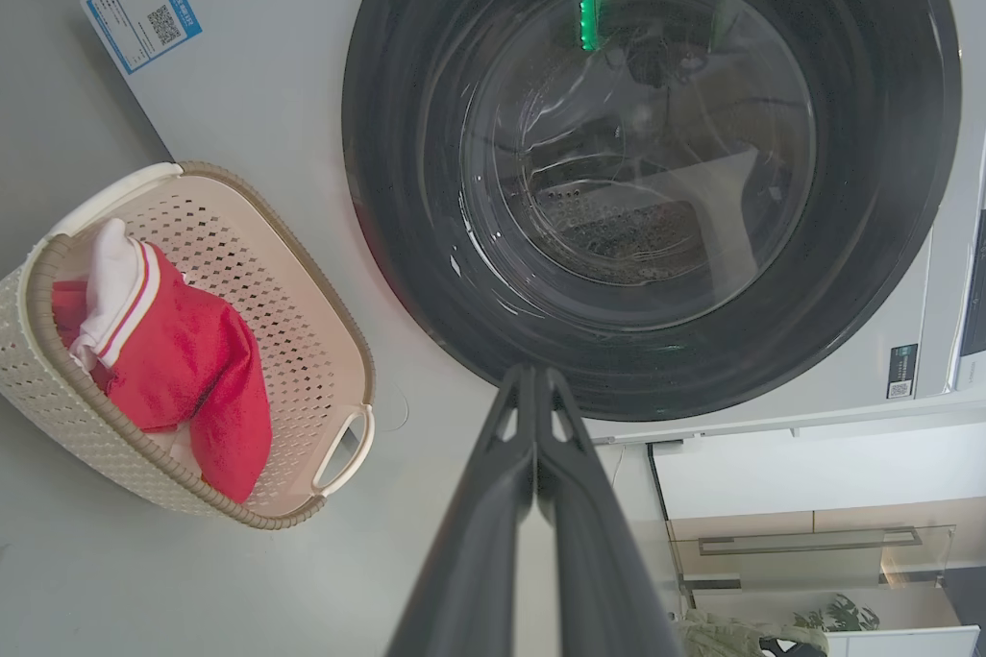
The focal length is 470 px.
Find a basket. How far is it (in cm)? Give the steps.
Location: (189, 208)
Endpoints: (90, 464), (303, 251)
Span in the image = √((303 - 90)² + (464 - 251)²) = 301 px
True span ≈ 22.9 cm
Depth = focal length · true span / span in the image = 470 · 22.9 / 301 = 35.8 cm
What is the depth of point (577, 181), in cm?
44.5
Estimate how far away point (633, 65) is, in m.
0.39
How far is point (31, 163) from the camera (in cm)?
35.2
